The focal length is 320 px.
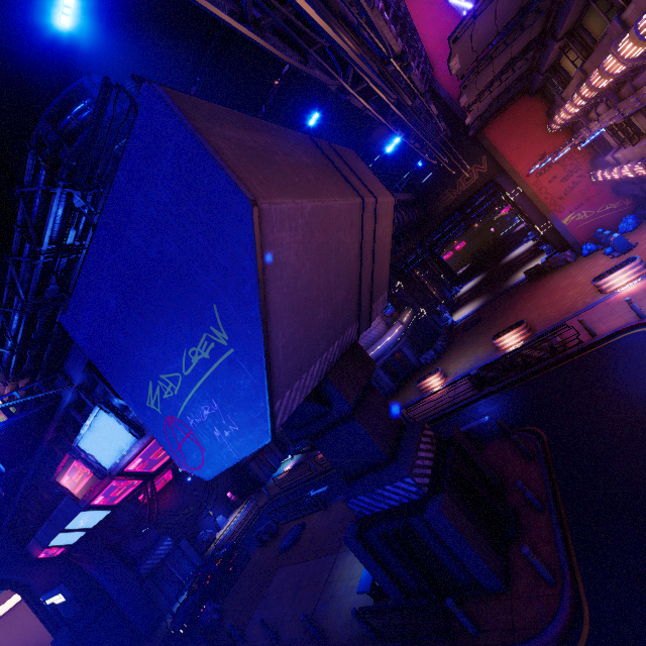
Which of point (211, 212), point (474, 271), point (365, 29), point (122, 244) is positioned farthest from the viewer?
point (474, 271)

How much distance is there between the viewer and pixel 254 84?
14719mm

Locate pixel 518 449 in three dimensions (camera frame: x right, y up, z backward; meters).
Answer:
(7.64, -4.96, -12.64)

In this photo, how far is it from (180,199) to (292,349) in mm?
3783

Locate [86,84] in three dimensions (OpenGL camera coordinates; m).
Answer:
(-10.15, 10.24, -13.85)

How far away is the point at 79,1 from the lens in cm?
4984

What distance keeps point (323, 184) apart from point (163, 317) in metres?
5.20

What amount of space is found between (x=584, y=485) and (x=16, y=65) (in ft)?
242

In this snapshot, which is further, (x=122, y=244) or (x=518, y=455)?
(x=518, y=455)

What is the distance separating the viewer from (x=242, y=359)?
21.7 feet

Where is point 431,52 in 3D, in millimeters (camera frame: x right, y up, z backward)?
(8388, 20872, -24969)

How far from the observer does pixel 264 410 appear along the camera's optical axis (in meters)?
6.85

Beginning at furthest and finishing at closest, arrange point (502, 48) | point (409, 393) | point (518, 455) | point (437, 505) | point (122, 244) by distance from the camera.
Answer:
point (409, 393), point (502, 48), point (518, 455), point (437, 505), point (122, 244)

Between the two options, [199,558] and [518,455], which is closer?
[518,455]

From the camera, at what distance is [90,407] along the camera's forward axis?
11328 millimetres

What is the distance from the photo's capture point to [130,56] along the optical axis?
1023 cm

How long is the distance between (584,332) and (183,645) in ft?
92.0

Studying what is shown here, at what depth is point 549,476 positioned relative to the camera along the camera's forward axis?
10.7 m

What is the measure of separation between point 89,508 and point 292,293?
51.4 feet

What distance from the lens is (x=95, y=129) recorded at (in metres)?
6.65

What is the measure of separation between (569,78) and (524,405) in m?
18.6

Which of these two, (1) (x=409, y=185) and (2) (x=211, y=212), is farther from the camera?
(1) (x=409, y=185)

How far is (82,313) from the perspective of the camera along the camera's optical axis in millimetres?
8625
